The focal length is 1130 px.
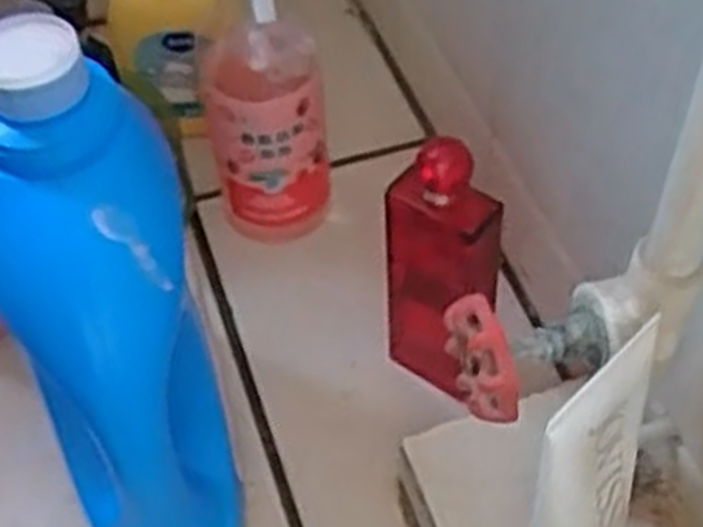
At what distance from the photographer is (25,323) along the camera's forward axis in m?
0.44

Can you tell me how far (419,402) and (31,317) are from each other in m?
0.24

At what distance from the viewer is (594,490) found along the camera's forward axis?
1.358 feet

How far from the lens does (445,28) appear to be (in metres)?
0.69

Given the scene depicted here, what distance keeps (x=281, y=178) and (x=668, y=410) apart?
26.1 cm

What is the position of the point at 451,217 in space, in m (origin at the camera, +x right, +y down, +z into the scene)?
(0.047, -0.021, 0.526)

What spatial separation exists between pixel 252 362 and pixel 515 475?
0.18m

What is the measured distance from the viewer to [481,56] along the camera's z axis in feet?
2.11

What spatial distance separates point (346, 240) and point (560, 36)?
21.8 cm

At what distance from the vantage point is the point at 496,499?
537 millimetres

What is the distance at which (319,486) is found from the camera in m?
0.59

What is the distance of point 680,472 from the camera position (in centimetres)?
51.7

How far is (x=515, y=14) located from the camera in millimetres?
584

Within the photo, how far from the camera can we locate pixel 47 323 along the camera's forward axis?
1.444ft

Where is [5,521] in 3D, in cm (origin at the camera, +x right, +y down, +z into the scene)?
(-17.4, 13.1, 58.6)

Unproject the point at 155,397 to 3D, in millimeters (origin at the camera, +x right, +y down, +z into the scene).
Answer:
(-77, 53, 455)
